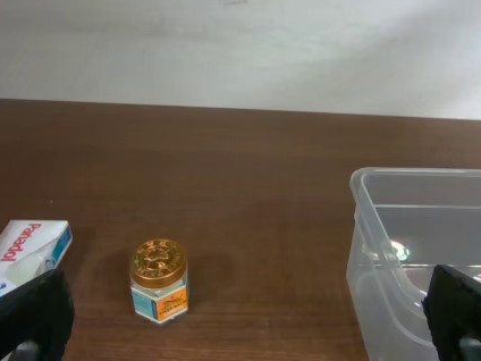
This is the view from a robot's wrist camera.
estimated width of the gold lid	1.5 inches
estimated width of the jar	1.5 inches
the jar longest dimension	2.3 inches
